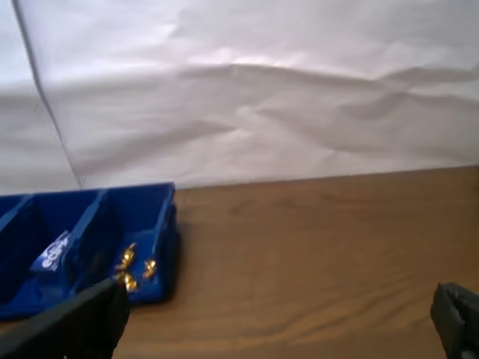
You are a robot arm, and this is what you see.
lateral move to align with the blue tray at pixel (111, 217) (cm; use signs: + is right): -24.7
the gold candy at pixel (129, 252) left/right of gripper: left
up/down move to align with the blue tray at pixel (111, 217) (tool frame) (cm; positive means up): -18.6
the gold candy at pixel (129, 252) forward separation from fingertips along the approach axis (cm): 26.8
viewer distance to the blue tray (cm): 45.5
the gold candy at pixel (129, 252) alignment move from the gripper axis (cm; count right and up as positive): [-21.6, -22.1]
